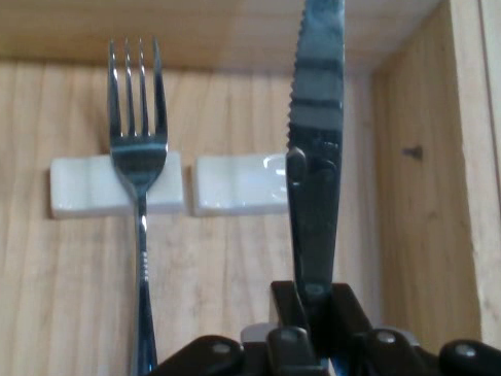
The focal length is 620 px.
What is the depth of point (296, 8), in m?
0.335
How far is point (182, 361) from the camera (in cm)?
13.1
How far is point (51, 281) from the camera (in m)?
0.354
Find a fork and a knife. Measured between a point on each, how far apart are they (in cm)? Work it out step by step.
Fork: pixel (138, 154), depth ~ 35.4 cm
Knife: pixel (314, 155), depth ~ 17.0 cm
Difference across the image ~ 6.9 cm
Depth difference = 35.4 - 17.0 = 18.4 cm
Total distance = sqrt(difference across the image**2 + depth difference**2) = sqrt(6.9**2 + 18.4**2) = 19.7 cm
